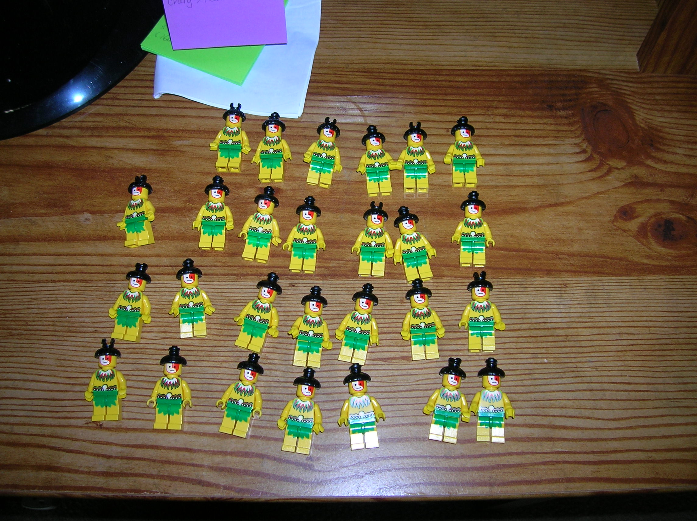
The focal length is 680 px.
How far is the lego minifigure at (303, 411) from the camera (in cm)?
39.3
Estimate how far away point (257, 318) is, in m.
0.40
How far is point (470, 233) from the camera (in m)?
0.41
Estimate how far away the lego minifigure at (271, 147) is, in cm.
44.0
